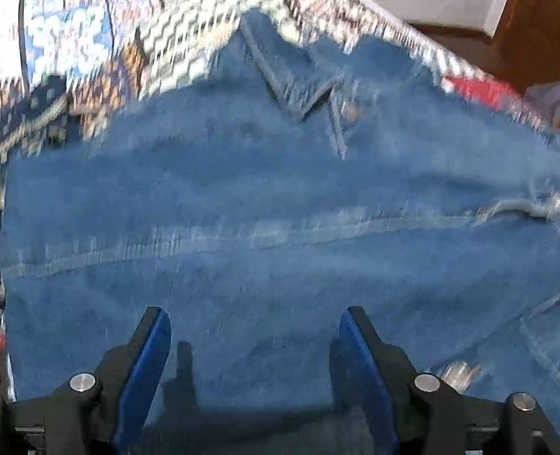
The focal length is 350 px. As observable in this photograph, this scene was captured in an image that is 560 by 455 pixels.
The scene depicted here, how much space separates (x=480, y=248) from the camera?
0.21 metres

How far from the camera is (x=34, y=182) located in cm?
19.8

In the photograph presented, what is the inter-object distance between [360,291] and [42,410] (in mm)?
153

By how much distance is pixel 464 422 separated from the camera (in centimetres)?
6.1

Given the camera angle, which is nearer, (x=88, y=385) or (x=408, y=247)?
(x=88, y=385)

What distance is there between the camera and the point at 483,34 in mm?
1703

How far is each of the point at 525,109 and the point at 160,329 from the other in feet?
1.56

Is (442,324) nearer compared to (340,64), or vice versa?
(442,324)

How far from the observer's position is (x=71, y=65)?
14.72 inches

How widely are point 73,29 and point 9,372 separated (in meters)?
0.44

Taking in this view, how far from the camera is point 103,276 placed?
6.74 inches

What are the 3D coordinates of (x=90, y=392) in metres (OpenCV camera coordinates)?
(-0.043, 0.039, 0.066)

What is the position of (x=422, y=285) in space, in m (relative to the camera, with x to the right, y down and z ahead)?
(0.079, 0.032, 0.180)

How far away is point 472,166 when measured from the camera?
9.96 inches

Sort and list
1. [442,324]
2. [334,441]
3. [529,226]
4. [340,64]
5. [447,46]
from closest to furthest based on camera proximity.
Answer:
[334,441] → [442,324] → [529,226] → [340,64] → [447,46]

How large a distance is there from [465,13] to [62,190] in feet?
7.40

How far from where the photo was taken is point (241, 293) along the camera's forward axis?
0.17m

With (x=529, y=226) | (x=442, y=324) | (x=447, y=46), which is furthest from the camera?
(x=447, y=46)

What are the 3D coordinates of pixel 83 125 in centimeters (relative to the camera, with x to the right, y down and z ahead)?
(-22.1, -11.6, 34.0)

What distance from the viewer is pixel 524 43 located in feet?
4.61

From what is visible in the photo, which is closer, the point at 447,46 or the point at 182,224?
the point at 182,224

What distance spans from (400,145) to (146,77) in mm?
267

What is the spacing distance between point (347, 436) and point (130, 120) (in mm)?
242
